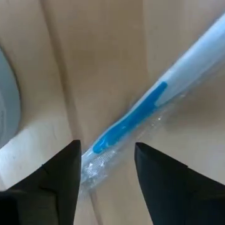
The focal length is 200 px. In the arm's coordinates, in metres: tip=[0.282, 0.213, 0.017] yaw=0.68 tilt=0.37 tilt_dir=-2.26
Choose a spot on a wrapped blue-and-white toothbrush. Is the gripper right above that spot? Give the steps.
Wrapped blue-and-white toothbrush: pixel (151, 101)
Spot straight below the gripper: (109, 148)
Offset right in the picture ~ 0.020 m
Offset up in the picture ~ 0.031 m
Picture right, in the arm's axes = (cos(yaw), sin(yaw)) = (cos(0.68), sin(0.68)) = (0.778, 0.629)
Picture up, in the arm's axes = (-sin(yaw), cos(yaw)) = (-0.629, 0.778)
Move = offset right * picture right + offset up * picture up = 0.020 * (0.778, 0.629) + 0.031 * (-0.629, 0.778) = (-0.004, 0.037) m
Target = tip + move = (0.282, 0.213) + (-0.004, 0.037) = (0.278, 0.250) m
Length of the move = sqrt((-0.004)**2 + 0.037**2) = 0.037 m
Lined up (within 0.02 m)? 0.037 >= 0.02, so no
